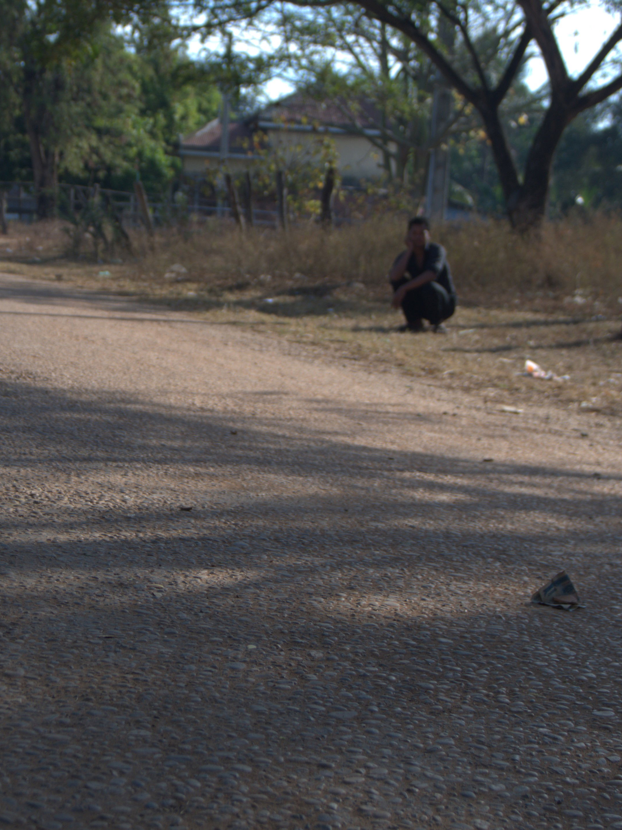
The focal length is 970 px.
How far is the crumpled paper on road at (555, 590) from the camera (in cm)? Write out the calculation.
Edge pixels: (531, 597), (579, 597)
True span ≈ 14.4 cm
Span in pixels = 579 − 531 = 48 px
Depth = focal length × true span / span in pixels = 970 × 14.4 / 48 = 291.0 cm
